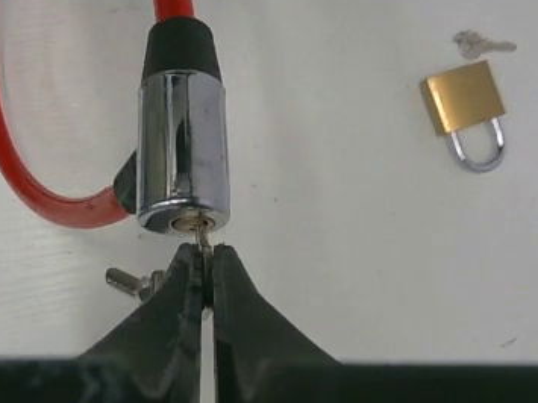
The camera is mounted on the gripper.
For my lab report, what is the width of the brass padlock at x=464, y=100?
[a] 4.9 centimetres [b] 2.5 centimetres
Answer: a
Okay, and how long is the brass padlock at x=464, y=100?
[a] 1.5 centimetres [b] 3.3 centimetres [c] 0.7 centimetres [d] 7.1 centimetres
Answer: d
